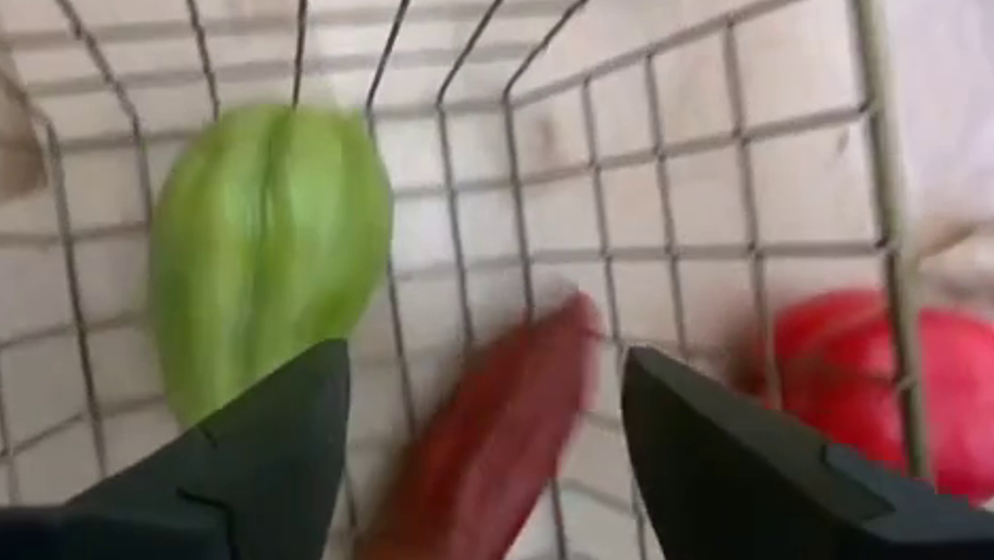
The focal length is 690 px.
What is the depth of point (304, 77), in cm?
23.4
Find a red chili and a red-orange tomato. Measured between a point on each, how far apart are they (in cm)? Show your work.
Red chili: at (480, 469), depth ≈ 20.4 cm
Red-orange tomato: at (833, 331), depth ≈ 23.5 cm
Gap across the image ≈ 13.0 cm
Depth gap = 23.5 - 20.4 = 3.1 cm
Straight-line distance = √(gap across the image² + depth gap²) = √(13.0² + 3.1²) = 13.4 cm
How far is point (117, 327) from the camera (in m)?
0.219
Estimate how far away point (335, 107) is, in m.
0.236
